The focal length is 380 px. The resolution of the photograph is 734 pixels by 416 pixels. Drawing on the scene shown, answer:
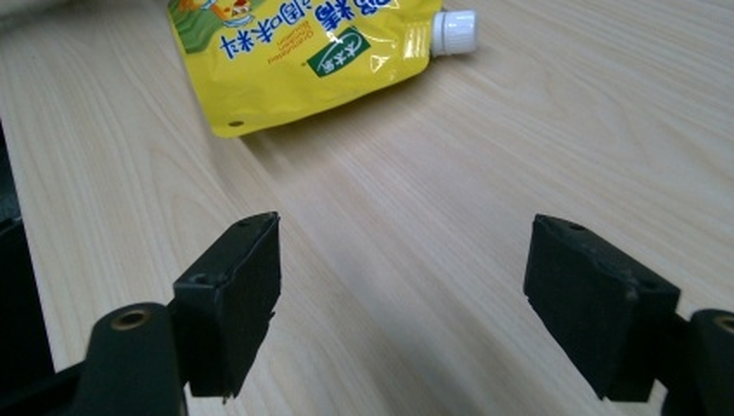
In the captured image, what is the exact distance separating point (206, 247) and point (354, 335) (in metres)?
0.077

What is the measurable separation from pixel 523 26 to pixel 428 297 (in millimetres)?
170

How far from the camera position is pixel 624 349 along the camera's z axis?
6.5 cm

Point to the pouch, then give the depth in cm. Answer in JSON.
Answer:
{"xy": [295, 52], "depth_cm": 21.1}

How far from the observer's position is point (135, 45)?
263mm

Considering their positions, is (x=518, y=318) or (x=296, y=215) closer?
(x=518, y=318)

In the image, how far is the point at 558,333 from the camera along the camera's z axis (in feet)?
0.269

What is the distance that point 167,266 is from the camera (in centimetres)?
16.1

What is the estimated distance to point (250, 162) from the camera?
187 mm

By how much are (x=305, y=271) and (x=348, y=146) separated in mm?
66

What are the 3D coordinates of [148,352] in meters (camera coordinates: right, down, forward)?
(-0.032, 0.022, 0.056)

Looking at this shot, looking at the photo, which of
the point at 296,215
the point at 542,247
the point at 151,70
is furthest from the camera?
the point at 151,70

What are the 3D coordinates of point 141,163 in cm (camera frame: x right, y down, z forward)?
(-11.9, -2.3, 19.7)

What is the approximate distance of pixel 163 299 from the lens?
15.2cm

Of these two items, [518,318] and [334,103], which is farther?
[334,103]

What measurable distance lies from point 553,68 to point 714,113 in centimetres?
7.0

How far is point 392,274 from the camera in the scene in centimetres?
14.5

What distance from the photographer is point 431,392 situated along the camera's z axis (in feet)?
0.397
